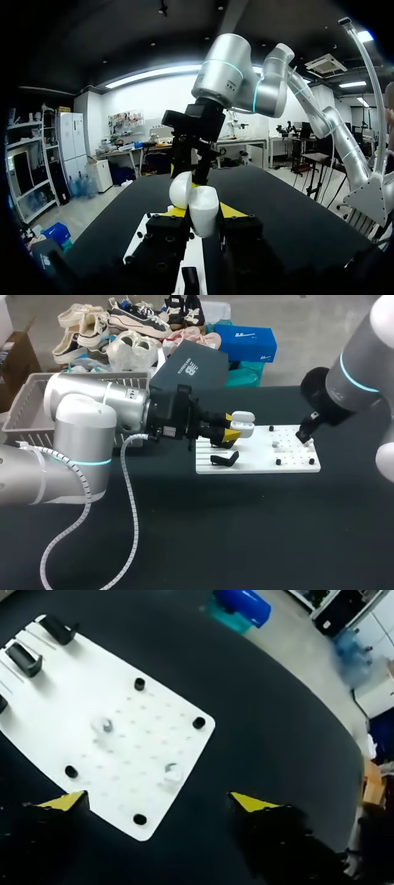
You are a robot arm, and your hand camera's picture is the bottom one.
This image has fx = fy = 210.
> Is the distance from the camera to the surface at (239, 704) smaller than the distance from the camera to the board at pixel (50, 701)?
no
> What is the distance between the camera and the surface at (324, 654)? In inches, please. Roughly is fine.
79
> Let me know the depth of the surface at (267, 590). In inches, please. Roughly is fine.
81
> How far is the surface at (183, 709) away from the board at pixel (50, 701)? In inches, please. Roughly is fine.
6
